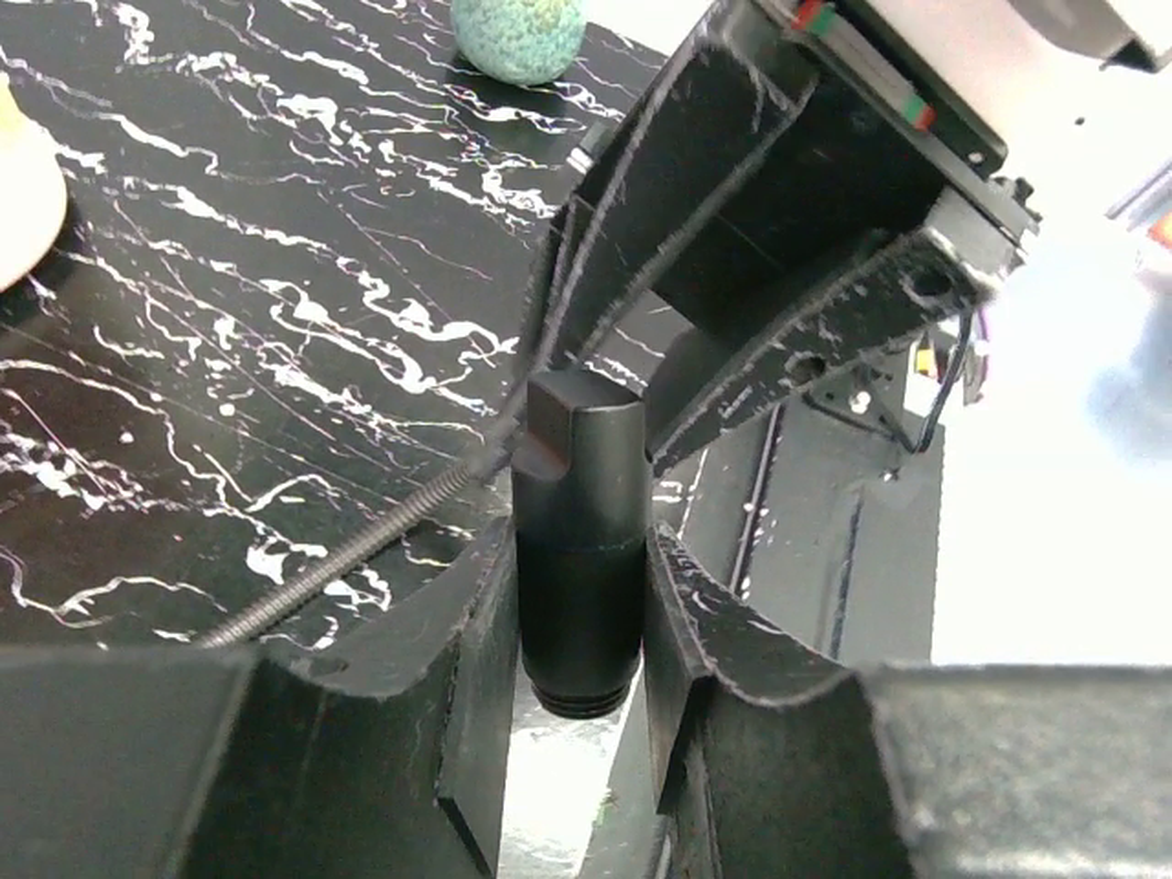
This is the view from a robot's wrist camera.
[request] How much is the width of the smooth black cylindrical hose fitting located at (579, 458)? In centimeters, please. A rough figure will do. Tell me briefly.
[reply] The smooth black cylindrical hose fitting located at (579, 458): about 2cm.
[request] So how long's the smooth black cylindrical hose fitting located at (579, 458)? In centimeters, please. A rough figure will do. Tell me briefly.
[reply] I make the smooth black cylindrical hose fitting located at (579, 458) about 6cm.
